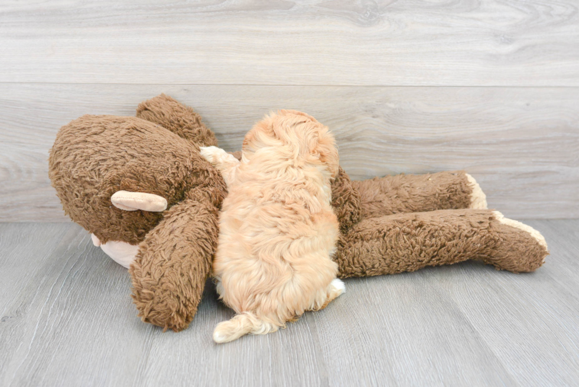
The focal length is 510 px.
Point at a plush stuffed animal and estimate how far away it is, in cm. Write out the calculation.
Position in the image: (187, 197)
Endpoints: (52, 183), (545, 243)
Apparent size = √((545 − 52)² + (243 − 183)²) = 497 px
Physical size ≈ 60.8 cm
Depth = focal length × physical size ÷ apparent size = 510 × 60.8 ÷ 497 = 62.4 cm
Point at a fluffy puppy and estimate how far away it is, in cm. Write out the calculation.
Position in the image: (277, 225)
Endpoints: (263, 333), (291, 111)
Apparent size = √((291 − 263)² + (333 − 111)²) = 224 px
Physical size ≈ 25.4 cm
Depth = focal length × physical size ÷ apparent size = 510 × 25.4 ÷ 224 = 57.8 cm
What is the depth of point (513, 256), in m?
0.673
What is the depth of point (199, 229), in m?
0.586
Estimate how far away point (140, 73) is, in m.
0.720
